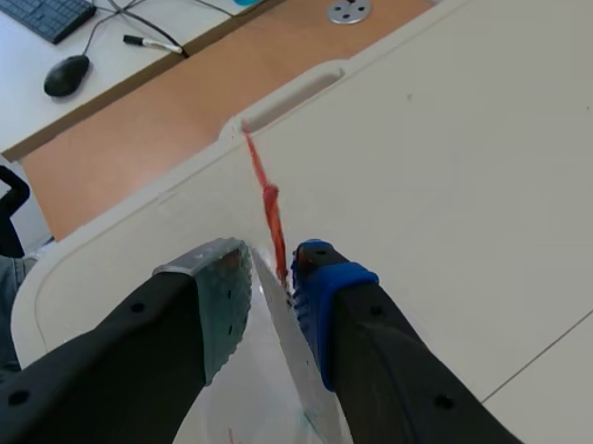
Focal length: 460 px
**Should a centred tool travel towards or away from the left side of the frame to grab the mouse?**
Towards

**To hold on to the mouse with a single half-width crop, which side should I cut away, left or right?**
Right

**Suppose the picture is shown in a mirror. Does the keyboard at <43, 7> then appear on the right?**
Yes

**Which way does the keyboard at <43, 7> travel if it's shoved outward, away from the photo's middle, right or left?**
Left

